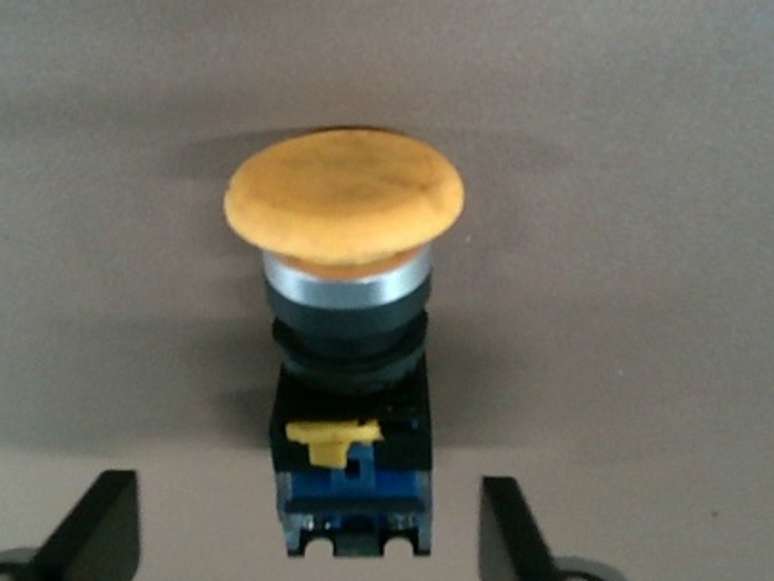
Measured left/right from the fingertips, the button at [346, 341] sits 0.9 centimeters to the right.
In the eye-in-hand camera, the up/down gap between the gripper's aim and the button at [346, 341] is 5.2 centimeters up.
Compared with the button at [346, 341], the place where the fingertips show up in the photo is lower.
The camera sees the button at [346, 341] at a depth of 11.8 centimeters.
